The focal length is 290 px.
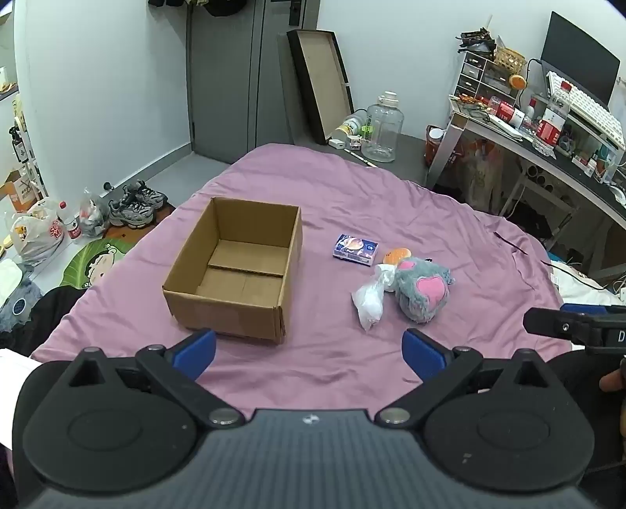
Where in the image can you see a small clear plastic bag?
(370,300)

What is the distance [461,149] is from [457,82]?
0.24 m

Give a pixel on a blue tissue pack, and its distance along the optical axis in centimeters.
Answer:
[355,249], 49.3 centimeters

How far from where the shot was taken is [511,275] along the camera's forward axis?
1.680ft

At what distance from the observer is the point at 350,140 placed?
0.88m

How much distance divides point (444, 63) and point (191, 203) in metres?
0.99

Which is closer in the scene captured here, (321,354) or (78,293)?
(321,354)

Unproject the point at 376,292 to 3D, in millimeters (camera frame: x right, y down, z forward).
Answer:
(91, 44, 394)

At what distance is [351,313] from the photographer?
1.379 ft

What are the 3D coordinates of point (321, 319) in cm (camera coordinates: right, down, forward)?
(1.6, 8.4, 41.2)

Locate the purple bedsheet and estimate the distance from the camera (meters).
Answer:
(352, 188), 0.654 meters

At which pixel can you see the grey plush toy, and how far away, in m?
(421, 292), 0.372 m

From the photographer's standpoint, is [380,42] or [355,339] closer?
[355,339]

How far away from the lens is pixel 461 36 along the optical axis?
67.2 cm

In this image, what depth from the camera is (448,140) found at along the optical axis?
0.66 metres

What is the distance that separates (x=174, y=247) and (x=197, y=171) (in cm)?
118.9

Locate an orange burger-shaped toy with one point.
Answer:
(396, 255)

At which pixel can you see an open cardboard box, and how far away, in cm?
(235,274), 45.5 cm

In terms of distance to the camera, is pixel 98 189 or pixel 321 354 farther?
pixel 98 189

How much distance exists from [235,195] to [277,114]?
2.866ft

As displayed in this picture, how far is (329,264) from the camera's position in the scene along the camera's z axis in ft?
1.61

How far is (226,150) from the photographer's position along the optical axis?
1549 mm

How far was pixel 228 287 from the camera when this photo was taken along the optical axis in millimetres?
437
